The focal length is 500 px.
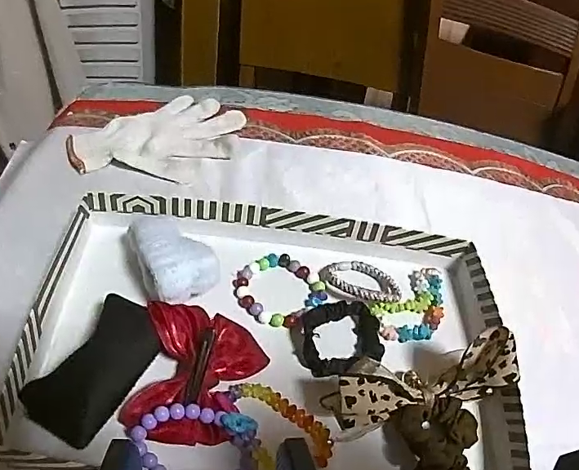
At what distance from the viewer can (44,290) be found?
0.311 m

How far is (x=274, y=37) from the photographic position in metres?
0.999

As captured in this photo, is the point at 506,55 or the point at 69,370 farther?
the point at 506,55

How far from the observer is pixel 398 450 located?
30.3 centimetres

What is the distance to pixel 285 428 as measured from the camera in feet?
0.990

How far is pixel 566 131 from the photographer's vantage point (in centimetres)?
100.0

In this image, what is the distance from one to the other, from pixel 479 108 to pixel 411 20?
22.7cm

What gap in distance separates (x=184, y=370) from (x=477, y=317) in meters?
0.236

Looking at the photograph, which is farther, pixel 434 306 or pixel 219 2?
pixel 219 2

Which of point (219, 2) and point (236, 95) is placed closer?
point (236, 95)

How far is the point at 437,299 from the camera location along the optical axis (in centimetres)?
39.5

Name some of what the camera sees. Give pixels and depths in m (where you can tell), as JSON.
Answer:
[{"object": "leopard bow", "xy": [420, 391], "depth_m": 0.319}, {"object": "black pouch", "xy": [88, 381], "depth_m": 0.272}, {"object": "rainbow bracelet", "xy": [292, 410]}, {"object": "red bow", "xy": [202, 365], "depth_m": 0.304}, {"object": "white glove", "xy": [170, 140], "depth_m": 0.513}, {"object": "purple bead bracelet", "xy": [166, 415]}]

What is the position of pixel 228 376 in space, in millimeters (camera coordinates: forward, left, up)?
(317, 39, -92)

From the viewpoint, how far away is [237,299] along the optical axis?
37.3 centimetres

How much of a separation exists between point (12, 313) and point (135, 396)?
0.128 metres

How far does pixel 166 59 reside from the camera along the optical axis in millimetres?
1209

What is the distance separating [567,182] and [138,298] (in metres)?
0.589

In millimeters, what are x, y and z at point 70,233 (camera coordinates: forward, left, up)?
(356, 165, 5)
